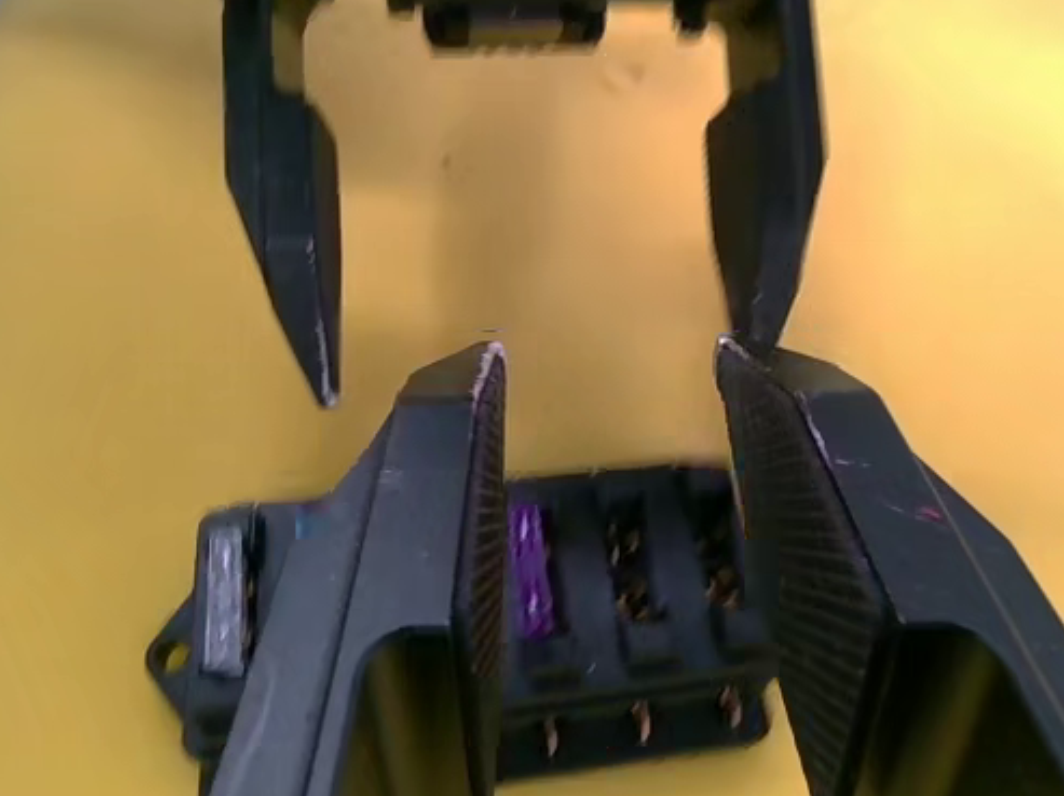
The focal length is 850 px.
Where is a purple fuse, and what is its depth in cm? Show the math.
Location: (525, 518)
Edges: (522, 504), (540, 637)
Size in pixels = √((540 - 522)² + (637 - 504)²) = 134 px
Real size ≈ 2.2 cm
Distance = focal length · real size / size in pixels = 850 · 2.2 / 134 = 14.0 cm
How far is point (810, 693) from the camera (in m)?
0.071
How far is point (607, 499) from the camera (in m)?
0.146
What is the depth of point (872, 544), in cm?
6.2
